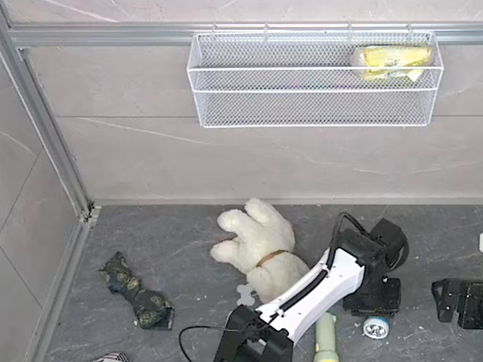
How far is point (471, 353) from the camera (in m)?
0.986
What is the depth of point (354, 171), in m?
1.200
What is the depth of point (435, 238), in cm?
116.8
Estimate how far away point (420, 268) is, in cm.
111.5
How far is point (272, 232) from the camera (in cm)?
104.4
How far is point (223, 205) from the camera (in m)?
1.239
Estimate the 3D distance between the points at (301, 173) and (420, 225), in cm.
29.9
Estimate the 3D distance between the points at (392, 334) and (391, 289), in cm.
11.2
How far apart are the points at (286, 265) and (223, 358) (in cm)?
32.2
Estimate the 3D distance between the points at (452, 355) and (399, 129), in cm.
48.5
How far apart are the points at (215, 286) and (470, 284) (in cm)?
55.2
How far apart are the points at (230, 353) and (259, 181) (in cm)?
61.4
